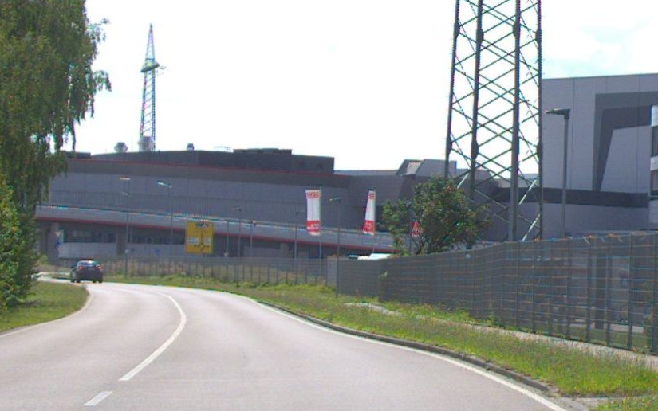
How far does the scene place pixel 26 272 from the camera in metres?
71.5

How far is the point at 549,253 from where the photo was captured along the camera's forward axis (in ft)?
209

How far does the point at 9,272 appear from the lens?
6698 cm

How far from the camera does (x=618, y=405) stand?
27.9 metres

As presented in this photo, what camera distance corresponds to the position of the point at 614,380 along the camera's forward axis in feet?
105
